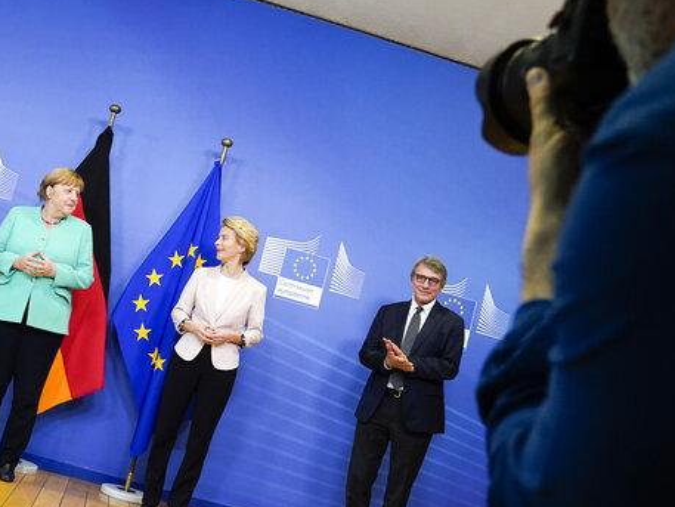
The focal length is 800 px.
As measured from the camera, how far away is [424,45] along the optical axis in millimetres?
4982

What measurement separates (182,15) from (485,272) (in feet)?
7.83

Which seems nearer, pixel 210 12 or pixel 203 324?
pixel 203 324

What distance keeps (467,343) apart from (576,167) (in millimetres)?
4420

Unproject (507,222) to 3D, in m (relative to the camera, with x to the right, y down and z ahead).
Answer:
(1.04, -0.19, 5.07)

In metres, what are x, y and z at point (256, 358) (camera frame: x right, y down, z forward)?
(-0.47, 0.60, 4.53)

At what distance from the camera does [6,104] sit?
442 centimetres

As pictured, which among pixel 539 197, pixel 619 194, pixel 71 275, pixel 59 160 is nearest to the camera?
pixel 619 194

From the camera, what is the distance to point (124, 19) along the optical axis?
15.1 ft

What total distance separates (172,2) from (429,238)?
2082 millimetres

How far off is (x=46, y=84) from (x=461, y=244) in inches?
104

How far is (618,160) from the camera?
400 mm

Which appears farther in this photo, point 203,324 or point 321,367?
point 321,367

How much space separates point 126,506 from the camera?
380 centimetres

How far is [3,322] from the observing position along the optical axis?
142 inches

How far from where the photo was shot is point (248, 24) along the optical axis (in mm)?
4797

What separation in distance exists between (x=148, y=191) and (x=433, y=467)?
2312 mm

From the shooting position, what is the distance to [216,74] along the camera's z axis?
4.70 meters

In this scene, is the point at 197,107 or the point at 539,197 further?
the point at 197,107

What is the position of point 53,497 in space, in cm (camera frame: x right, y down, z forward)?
(-129, 111, 350)

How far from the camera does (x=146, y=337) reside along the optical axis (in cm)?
419

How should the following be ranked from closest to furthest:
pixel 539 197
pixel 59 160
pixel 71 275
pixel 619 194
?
pixel 619 194 < pixel 539 197 < pixel 71 275 < pixel 59 160

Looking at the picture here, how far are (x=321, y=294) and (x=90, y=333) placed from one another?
52.9 inches
